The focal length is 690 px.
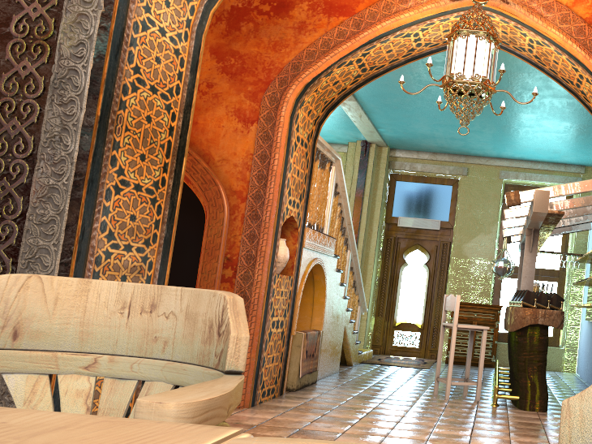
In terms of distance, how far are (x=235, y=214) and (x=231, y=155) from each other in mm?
620

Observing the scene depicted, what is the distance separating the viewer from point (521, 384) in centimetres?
804

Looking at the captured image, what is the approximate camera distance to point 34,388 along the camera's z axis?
1.71 meters

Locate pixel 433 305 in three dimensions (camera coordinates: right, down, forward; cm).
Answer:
(290, 179, 1466)

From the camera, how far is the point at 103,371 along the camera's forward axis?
68.0 inches

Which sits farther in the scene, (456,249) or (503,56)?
(456,249)

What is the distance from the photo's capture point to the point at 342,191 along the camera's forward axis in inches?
407

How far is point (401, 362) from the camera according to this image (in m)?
13.3

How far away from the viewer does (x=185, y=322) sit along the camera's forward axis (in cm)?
166

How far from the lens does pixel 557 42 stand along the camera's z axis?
6883mm

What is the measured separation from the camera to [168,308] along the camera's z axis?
1.70 metres

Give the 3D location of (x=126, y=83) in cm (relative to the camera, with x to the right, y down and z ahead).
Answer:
(-98, -83, 467)

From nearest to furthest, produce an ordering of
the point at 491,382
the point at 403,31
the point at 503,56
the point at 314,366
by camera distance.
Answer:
the point at 403,31
the point at 503,56
the point at 314,366
the point at 491,382

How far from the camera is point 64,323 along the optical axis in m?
1.74

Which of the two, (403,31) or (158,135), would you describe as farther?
(403,31)

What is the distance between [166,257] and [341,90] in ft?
12.2

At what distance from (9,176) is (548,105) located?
8.06 m

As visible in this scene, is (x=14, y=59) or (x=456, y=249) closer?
(x=14, y=59)

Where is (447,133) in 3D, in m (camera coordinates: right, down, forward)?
(2.79, -1.70, 13.04)

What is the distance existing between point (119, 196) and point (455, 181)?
36.1ft

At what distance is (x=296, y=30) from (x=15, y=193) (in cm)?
397

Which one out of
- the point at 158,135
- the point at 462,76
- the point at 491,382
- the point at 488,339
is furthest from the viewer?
the point at 488,339

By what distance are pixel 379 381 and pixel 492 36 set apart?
223 inches
